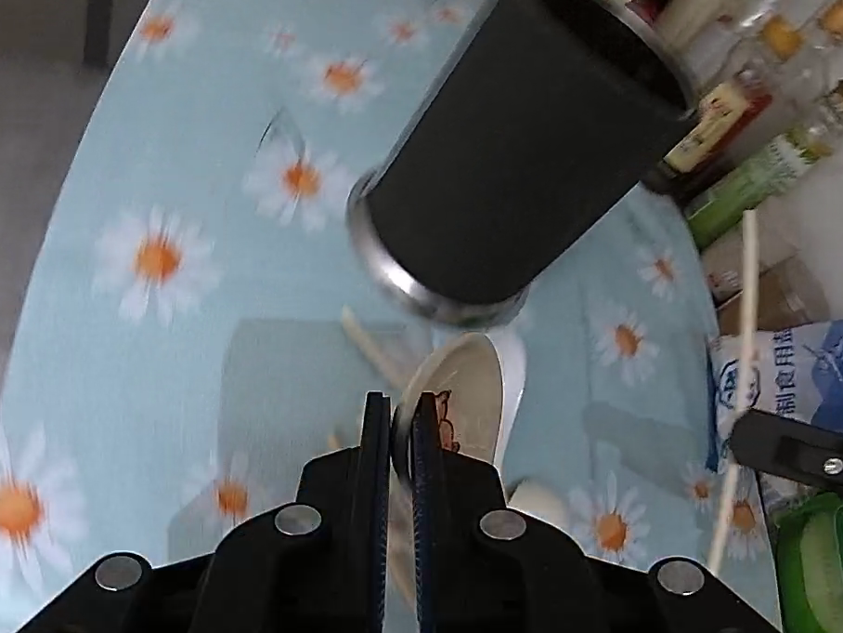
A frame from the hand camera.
Operator: Do you know how wide the dark round utensil holder is?
Robot: About 9.5cm
Operator: What's the depth of the dark round utensil holder in this frame?
Robot: About 20.3cm
